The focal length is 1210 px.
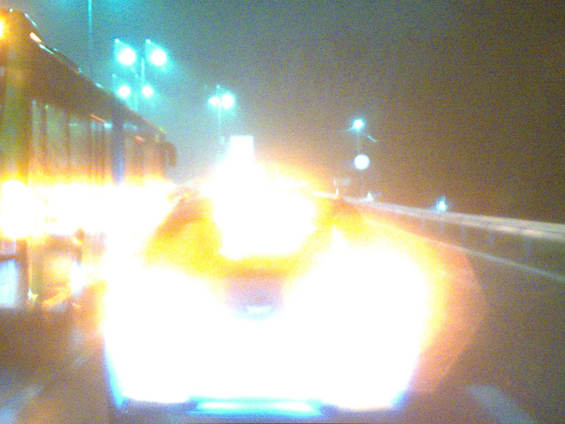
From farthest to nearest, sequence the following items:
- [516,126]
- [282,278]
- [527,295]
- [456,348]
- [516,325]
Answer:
[516,126]
[527,295]
[516,325]
[456,348]
[282,278]

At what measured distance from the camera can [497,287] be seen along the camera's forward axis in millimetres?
19601

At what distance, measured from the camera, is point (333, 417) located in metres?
6.18

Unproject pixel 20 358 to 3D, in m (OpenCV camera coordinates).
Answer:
(-2.31, 1.28, 10.67)

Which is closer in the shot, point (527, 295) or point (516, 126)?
point (527, 295)

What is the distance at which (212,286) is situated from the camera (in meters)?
6.28

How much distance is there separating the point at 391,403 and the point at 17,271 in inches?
202

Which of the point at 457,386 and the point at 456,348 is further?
the point at 456,348

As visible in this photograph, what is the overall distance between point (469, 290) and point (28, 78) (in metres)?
9.20

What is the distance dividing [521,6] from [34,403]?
26.5 metres

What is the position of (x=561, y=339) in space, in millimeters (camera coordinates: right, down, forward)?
(2919, 1321, 12684)

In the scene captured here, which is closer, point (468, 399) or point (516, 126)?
point (468, 399)

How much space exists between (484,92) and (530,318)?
29987 mm

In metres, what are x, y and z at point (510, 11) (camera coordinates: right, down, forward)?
(6.18, -5.40, 32.81)

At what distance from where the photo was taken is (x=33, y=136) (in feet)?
34.7

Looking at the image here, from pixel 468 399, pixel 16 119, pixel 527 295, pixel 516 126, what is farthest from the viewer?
pixel 516 126

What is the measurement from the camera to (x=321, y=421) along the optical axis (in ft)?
20.5

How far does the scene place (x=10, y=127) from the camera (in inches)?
411

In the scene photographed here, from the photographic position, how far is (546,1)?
31.4 m

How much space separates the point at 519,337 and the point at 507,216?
31242 millimetres

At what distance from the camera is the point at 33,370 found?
33.4ft

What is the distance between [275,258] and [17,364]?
4.79m

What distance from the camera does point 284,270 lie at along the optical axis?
6302 mm
